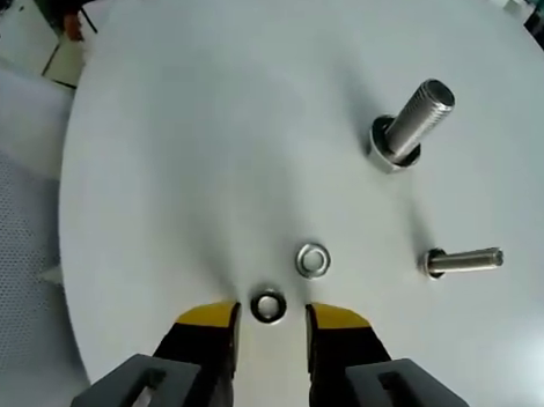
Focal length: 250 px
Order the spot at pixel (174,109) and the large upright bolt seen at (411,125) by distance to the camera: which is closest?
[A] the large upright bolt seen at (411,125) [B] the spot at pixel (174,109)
[A] the large upright bolt seen at (411,125)
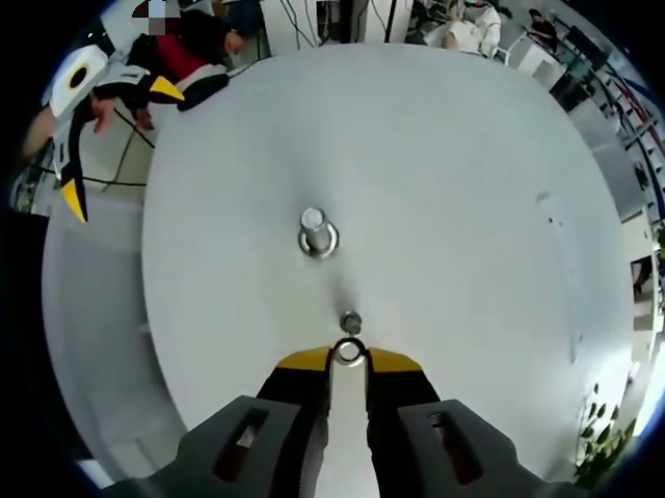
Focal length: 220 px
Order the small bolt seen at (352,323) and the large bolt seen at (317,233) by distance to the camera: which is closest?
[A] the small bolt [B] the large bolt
[B] the large bolt
